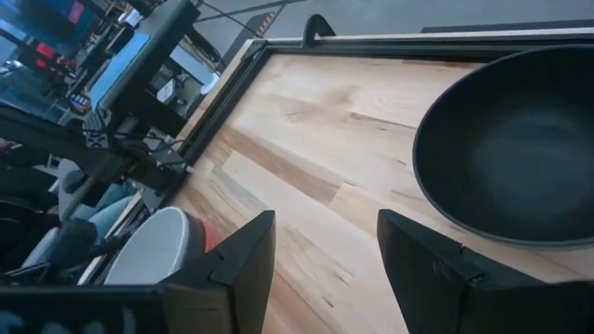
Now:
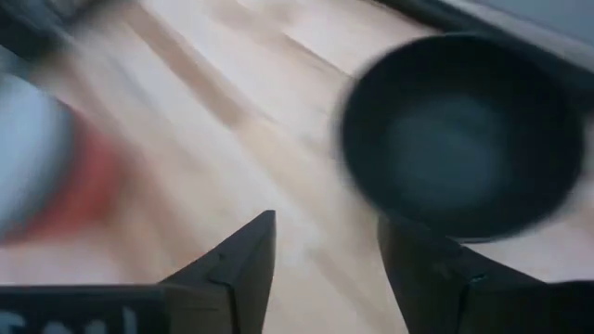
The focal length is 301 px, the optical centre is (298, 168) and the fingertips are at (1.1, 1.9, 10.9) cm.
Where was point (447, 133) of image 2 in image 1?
[533, 145]
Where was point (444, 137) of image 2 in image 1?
[531, 150]
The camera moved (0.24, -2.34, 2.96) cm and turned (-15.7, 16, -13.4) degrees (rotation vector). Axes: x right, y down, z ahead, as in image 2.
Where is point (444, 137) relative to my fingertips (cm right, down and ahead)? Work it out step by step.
Same point in image 1: (531, 150)
Lens distortion: small
Without the rotation = (531, 150) rotated by (15.7, -16, 13.4) degrees = (430, 114)
Disparity in y = 114 - 137 = -23 px
Pixels from centre = 114 - 168 = -54 px
Depth = (focal length × move down - pixels from centre × move ahead) / disparity = (301 × (-2.34) - (-54) × 2.96) / (-23) = (-704.34 - (-159.84)) / (-23) = -544.5 / (-23) = 23.7 cm
Right of the camera = (x - centre x) × depth / focal length = (444 - 298) × 23.7 / 301 = 11.5 cm
Down from the camera = (y - centre y) × depth / focal length = (137 - 168) × 23.7 / 301 = -2.4 cm
Offset = (right, down, depth) - fingertips = (11.5, -2.4, 23.7) - (1.1, 1.9, 10.9) = (10.4, -4.3, 12.8) cm
Would closing now pinch that exact spot? no
